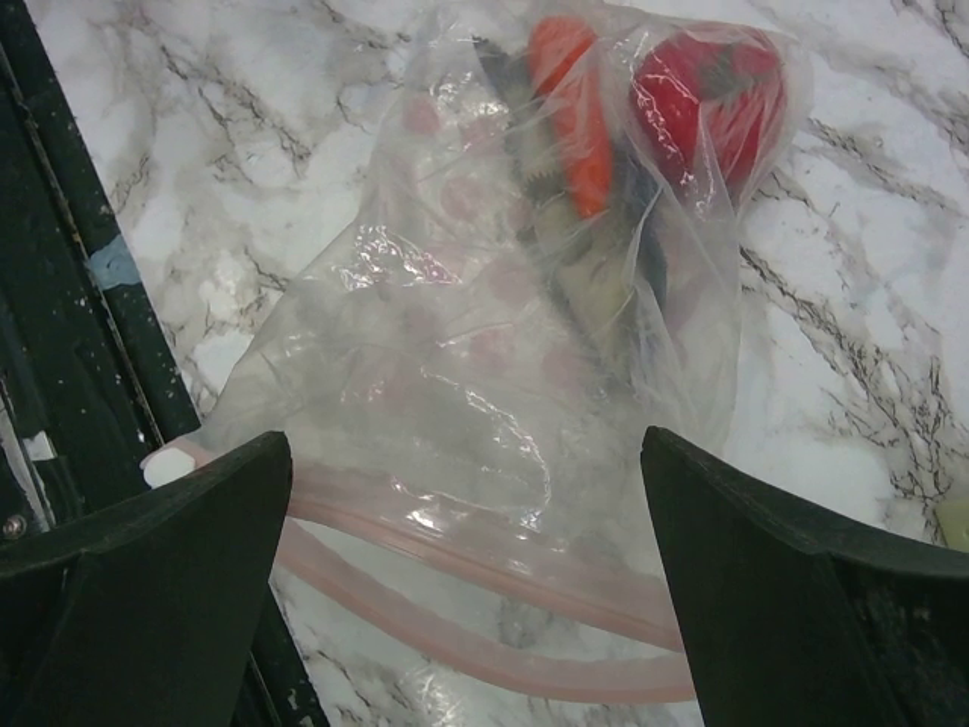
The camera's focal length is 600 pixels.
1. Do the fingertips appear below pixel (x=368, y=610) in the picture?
No
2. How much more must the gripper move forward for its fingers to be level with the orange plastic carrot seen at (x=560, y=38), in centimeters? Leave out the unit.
25.7
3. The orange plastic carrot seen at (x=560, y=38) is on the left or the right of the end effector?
right
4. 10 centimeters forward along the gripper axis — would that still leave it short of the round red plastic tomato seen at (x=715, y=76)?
Yes
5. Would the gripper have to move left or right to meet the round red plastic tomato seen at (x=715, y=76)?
right
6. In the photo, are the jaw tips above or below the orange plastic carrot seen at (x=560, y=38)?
Below
